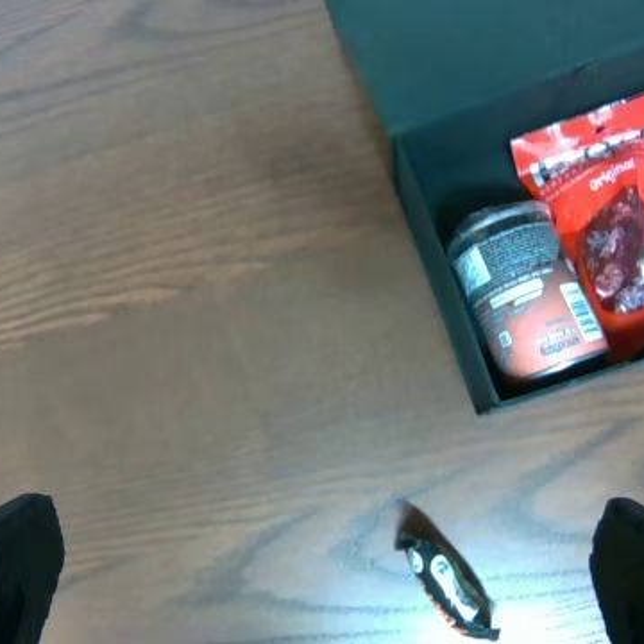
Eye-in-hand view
What sign is the box at [478, 68]'s horizontal offset from centre if leftward counts as positive, negative or positive? negative
If the photo were mistakenly rotated 180 degrees and then flipped top-to-bottom, which side of centre would the box at [478, 68] be on, left or right? left
To centre the container at [521, 287] in the shot, which way should the camera pan, right or left? right
